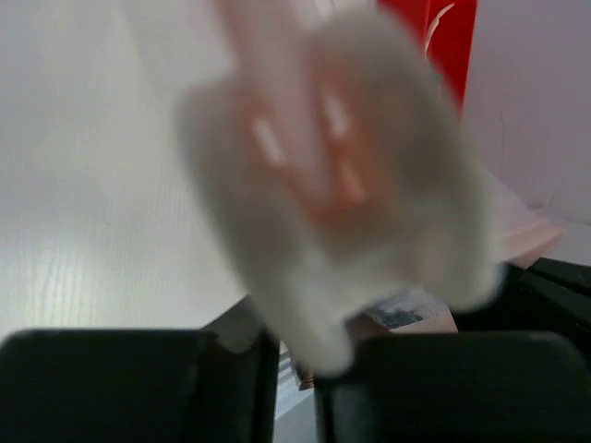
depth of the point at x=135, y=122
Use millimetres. 242 mm.
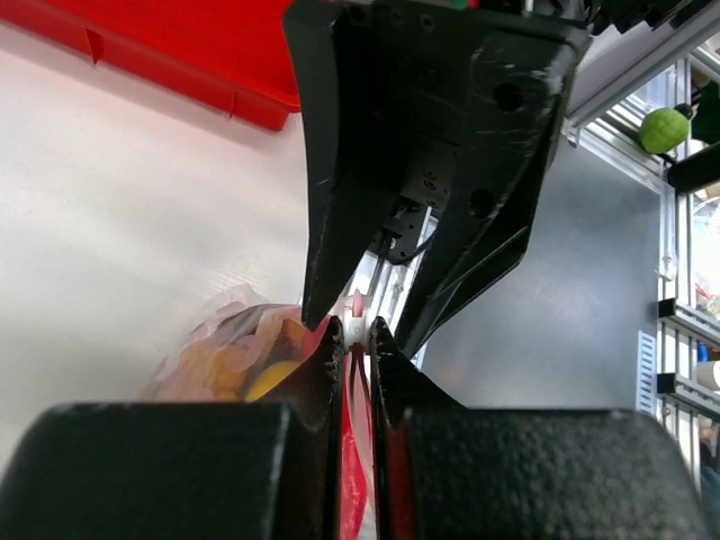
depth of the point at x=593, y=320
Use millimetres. 629 mm.
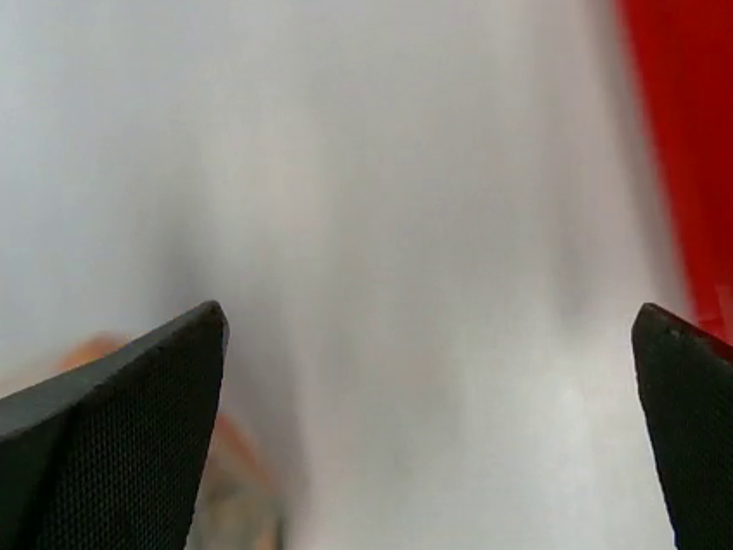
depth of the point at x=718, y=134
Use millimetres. 359 mm.
